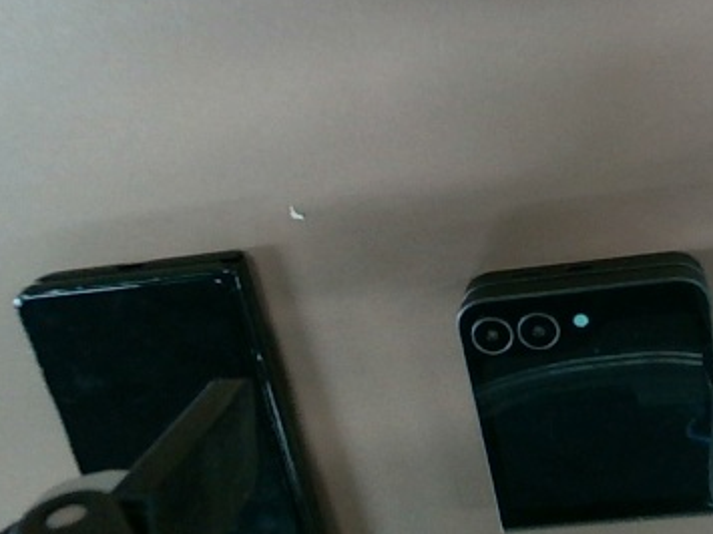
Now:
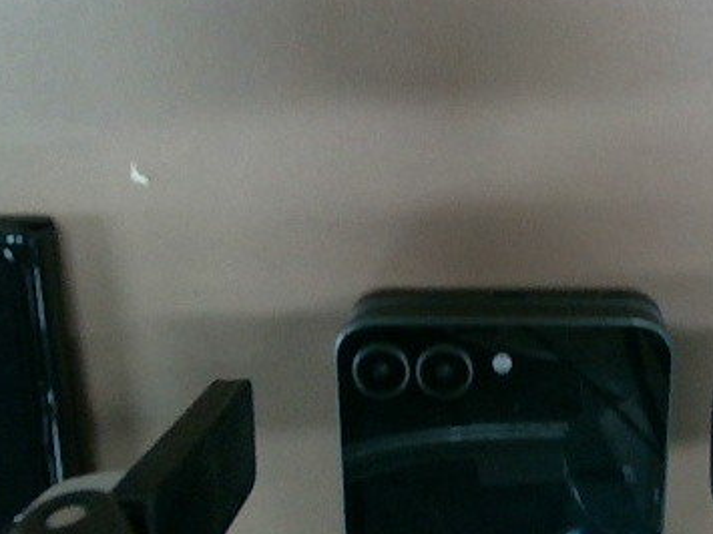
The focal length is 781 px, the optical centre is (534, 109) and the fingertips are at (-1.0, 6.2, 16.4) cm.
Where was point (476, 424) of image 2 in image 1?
[569, 361]
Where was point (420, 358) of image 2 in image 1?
[519, 323]
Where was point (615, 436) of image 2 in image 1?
[677, 360]
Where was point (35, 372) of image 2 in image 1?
[253, 363]
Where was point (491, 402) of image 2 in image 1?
[576, 347]
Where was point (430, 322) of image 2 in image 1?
[522, 296]
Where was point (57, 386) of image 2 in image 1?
[268, 371]
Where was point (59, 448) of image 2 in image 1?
[280, 420]
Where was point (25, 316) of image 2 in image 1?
[239, 324]
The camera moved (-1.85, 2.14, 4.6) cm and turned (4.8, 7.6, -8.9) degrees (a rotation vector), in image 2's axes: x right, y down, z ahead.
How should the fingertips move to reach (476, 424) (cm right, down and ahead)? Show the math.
Same point in image 1: (569, 361)
Lens distortion: small
Without the rotation = (569, 361) rotated by (-4.8, -7.6, 8.9) degrees = (419, 431)
Shift in x = 419 - 476 = -57 px
Pixels from centre = 419 - 534 = -115 px
Depth = (focal length * move right - pixels from centre * move ahead) / shift = (781 * (-1.85) - (-115) * 4.6) / (-57) = (-1444.85 - (-529)) / (-57) = -915.85 / (-57) = 16.1 cm
Right of the camera = (x - centre x) * depth / focal length = (476 - 534) * 16.1 / 781 = -1.2 cm
Down from the camera = (y - centre y) * depth / focal length = (424 - 109) * 16.1 / 781 = 6.5 cm
Offset = (right, down, depth) - fingertips = (-1.2, 6.5, 16.1) - (-1.0, 6.2, 16.4) = (-0.2, 0.3, -0.3) cm
Between the fingers? yes
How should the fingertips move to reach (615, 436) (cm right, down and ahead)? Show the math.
Same point in image 1: (677, 360)
Lens distortion: small
Without the rotation = (677, 360) rotated by (-4.8, -7.6, 8.9) degrees = (529, 442)
Shift in x = 529 - 615 = -86 px
Pixels from centre = 529 - 534 = -5 px
Depth = (focal length * move right - pixels from centre * move ahead) / shift = (781 * (-1.85) - (-5) * 4.6) / (-86) = (-1444.85 - (-23)) / (-86) = -1421.85 / (-86) = 16.5 cm
Right of the camera = (x - centre x) * depth / focal length = (615 - 534) * 16.5 / 781 = 1.7 cm
Down from the camera = (y - centre y) * depth / focal length = (436 - 109) * 16.5 / 781 = 6.9 cm
Offset = (right, down, depth) - fingertips = (1.7, 6.9, 16.5) - (-1.0, 6.2, 16.4) = (2.7, 0.7, 0.1) cm
Between the fingers? maybe
